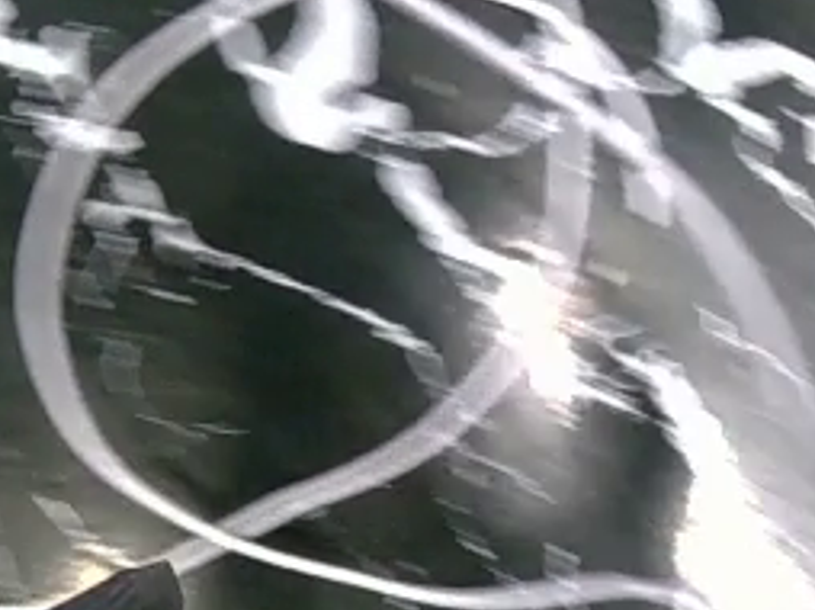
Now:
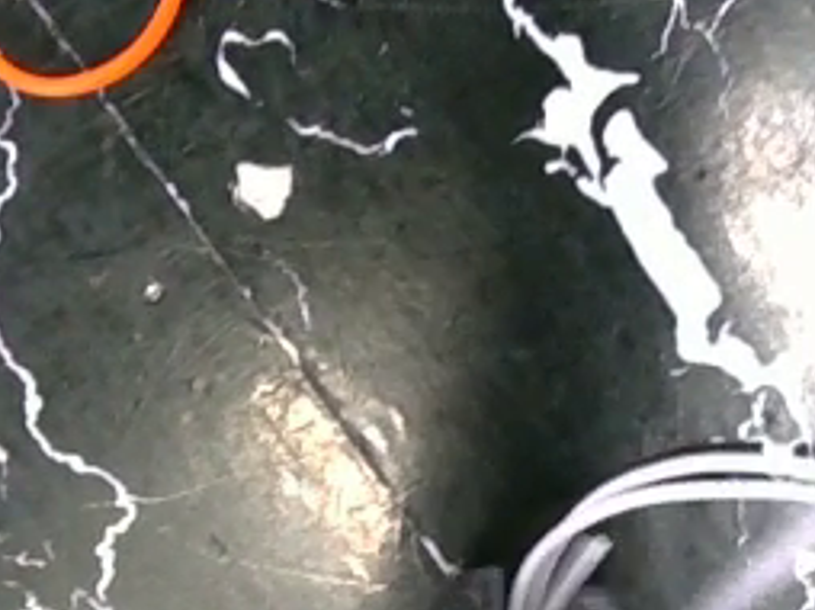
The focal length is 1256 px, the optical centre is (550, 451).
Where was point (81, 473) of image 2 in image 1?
out of view
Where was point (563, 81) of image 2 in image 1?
out of view
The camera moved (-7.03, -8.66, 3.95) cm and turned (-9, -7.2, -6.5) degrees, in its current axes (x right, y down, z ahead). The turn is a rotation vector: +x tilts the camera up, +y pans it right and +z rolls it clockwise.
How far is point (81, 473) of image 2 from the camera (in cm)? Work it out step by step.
In image 1: out of view, so can't triangulate
Depth by eye ≈ 14.9 cm
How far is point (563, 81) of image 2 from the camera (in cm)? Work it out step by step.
In image 1: out of view, so can't triangulate
Depth by eye ≈ 13.5 cm
